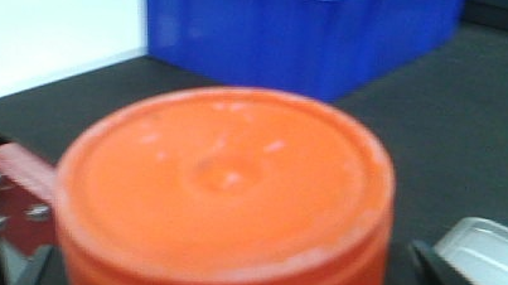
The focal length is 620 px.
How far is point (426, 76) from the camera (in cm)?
91.2
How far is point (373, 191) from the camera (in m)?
0.081
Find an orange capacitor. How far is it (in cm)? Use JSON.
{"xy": [223, 199], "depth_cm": 8.1}
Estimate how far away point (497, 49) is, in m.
1.039
